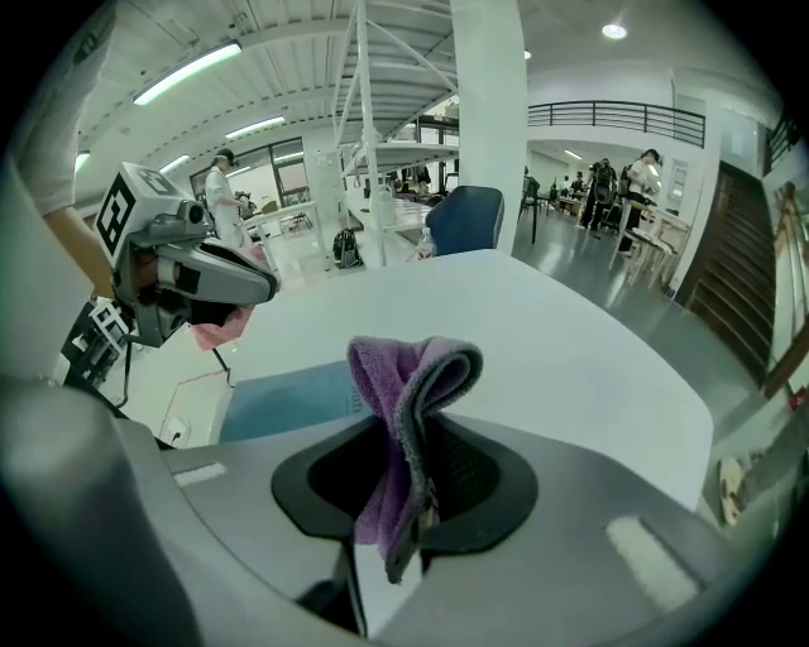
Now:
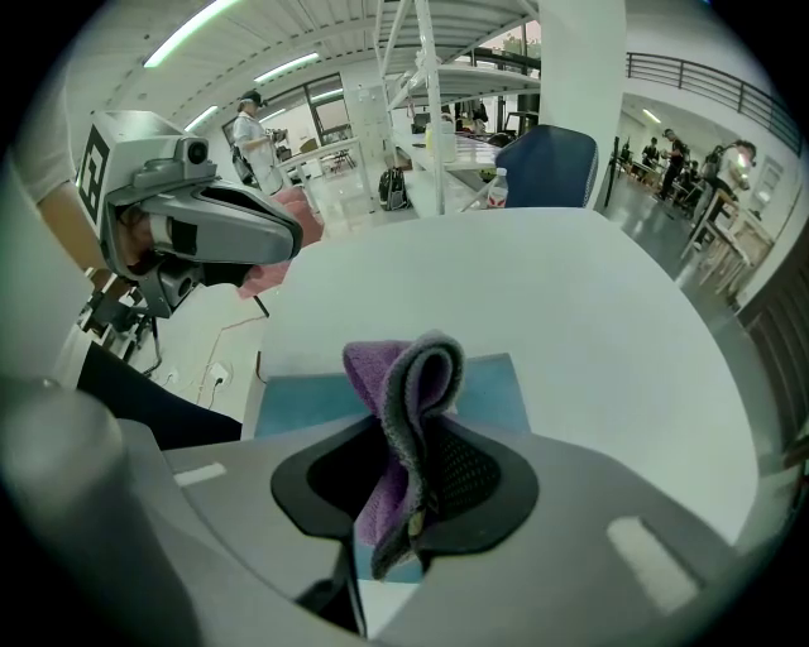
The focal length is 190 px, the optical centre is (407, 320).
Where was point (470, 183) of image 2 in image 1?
[414, 240]
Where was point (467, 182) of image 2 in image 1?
[411, 239]
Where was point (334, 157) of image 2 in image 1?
[293, 217]
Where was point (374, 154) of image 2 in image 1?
[330, 216]
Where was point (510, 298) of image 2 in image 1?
[404, 319]
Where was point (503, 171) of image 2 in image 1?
[427, 229]
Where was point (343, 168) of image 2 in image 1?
[301, 228]
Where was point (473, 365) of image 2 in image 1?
hidden
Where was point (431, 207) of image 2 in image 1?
[377, 263]
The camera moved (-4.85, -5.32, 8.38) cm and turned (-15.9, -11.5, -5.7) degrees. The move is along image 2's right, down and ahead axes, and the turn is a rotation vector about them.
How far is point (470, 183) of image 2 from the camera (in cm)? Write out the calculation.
In image 1: (414, 240)
Lens distortion: too large to triangulate
Depth by eye ≈ 154.0 cm
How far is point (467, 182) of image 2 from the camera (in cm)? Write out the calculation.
In image 1: (411, 239)
Lens distortion: too large to triangulate
Depth by eye ≈ 158.9 cm
